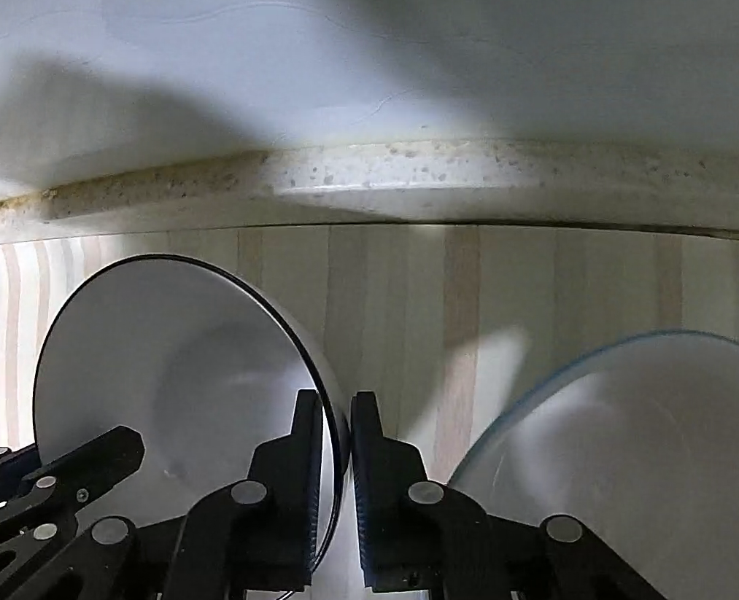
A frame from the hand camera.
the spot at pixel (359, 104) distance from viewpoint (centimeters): 10.4
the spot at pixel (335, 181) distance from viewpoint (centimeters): 12.9
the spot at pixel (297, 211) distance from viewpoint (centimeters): 14.9
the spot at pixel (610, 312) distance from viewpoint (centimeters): 13.9
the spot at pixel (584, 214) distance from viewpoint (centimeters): 13.4
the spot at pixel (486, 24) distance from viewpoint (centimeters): 7.2
